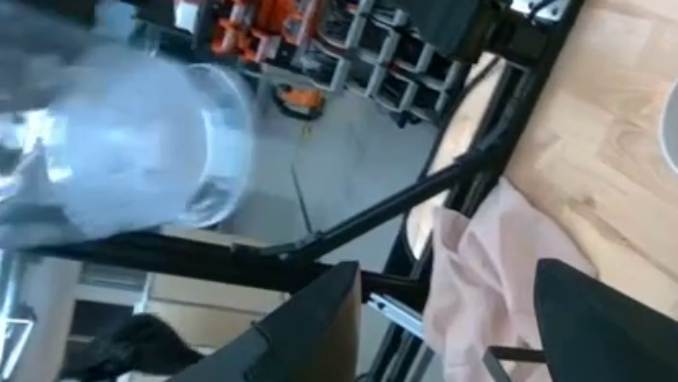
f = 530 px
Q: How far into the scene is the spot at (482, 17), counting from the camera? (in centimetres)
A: Somewhere near 55.5 cm.
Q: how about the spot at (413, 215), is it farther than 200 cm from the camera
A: No.
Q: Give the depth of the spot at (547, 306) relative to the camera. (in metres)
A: 0.094 m.
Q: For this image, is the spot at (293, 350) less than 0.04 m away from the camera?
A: No.
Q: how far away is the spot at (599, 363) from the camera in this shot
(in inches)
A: Looks like 2.9 in.
